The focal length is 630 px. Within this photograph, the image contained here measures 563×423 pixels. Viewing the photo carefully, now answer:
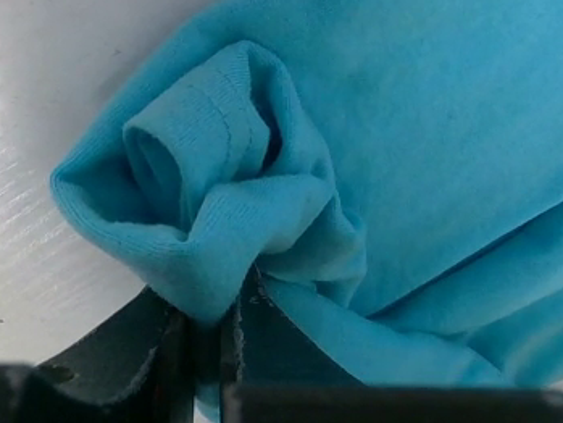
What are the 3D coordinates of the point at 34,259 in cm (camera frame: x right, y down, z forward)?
(-5.8, 1.1, 14.5)

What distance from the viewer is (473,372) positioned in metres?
0.215

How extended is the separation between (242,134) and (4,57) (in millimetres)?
47

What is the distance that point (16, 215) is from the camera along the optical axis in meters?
0.136

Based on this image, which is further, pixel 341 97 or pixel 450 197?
pixel 450 197

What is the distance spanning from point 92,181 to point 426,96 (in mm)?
78

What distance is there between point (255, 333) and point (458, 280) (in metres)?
0.116

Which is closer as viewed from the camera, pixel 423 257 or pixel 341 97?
pixel 341 97

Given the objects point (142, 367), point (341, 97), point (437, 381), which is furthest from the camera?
point (437, 381)

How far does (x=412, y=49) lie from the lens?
138mm

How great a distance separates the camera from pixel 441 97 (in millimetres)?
150

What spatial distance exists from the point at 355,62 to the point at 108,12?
53 mm

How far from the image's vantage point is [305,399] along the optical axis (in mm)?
34

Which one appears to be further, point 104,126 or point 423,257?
point 423,257

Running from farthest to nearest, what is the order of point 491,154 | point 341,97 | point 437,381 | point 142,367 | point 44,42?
point 437,381 → point 491,154 → point 341,97 → point 44,42 → point 142,367

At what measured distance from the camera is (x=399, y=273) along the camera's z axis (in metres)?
0.185

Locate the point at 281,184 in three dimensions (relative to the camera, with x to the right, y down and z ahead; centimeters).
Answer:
(0.0, -0.6, 13.0)

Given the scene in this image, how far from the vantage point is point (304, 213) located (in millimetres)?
137

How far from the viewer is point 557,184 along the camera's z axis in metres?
0.181

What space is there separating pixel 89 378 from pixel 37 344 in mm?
101

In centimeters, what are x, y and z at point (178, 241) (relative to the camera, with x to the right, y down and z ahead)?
(-1.8, 0.5, 11.0)

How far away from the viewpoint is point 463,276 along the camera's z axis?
0.194 m
